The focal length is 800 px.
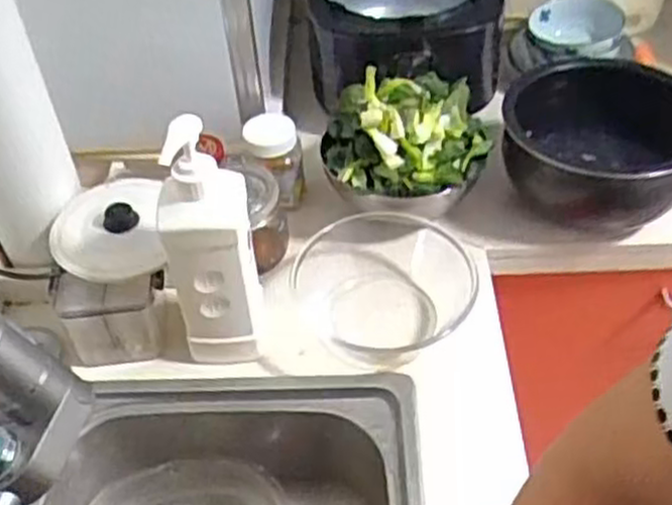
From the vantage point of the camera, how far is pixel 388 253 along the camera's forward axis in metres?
0.956

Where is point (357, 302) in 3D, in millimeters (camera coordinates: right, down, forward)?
(24, 55, 886)

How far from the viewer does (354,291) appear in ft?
2.937

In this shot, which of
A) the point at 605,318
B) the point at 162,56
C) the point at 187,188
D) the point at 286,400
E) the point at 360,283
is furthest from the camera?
the point at 162,56

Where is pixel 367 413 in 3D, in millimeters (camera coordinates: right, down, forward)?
(32, 162, 807)

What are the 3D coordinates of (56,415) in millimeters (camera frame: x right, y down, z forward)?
(-232, 135, 653)

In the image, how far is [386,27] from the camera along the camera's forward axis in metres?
1.001

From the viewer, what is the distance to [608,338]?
1042 millimetres

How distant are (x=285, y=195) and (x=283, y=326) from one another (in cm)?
20.5

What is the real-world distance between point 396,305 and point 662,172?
309 millimetres

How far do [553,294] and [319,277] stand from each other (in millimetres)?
310

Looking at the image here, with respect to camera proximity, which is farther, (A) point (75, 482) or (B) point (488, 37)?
(B) point (488, 37)

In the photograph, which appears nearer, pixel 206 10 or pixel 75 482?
pixel 75 482

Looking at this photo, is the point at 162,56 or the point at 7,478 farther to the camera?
the point at 162,56

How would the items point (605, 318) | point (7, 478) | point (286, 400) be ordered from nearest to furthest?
1. point (7, 478)
2. point (286, 400)
3. point (605, 318)

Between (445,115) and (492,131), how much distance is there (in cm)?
23.4

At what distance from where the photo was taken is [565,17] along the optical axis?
1139 mm

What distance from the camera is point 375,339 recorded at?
2.825 feet

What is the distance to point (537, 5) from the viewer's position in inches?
43.56

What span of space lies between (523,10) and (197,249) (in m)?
0.659

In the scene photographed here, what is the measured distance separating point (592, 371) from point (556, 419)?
0.261ft

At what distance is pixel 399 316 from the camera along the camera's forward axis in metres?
0.877

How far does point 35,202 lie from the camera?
0.909 m
